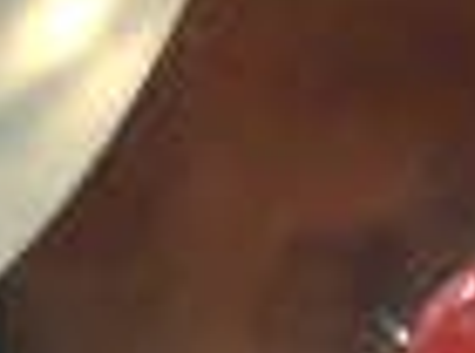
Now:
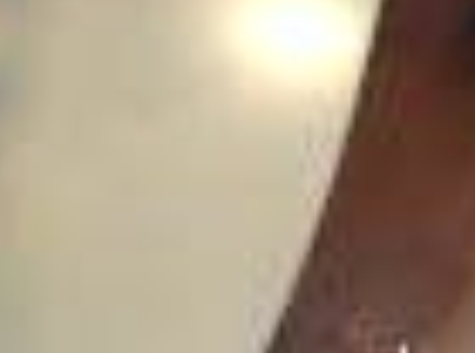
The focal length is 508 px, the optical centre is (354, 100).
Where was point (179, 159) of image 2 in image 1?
out of view
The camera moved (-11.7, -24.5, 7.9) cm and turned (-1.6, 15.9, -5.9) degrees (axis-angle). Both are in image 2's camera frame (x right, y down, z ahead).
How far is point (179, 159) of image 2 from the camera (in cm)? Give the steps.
Same point in image 1: out of view, so can't triangulate
Depth ≈ 13.3 cm
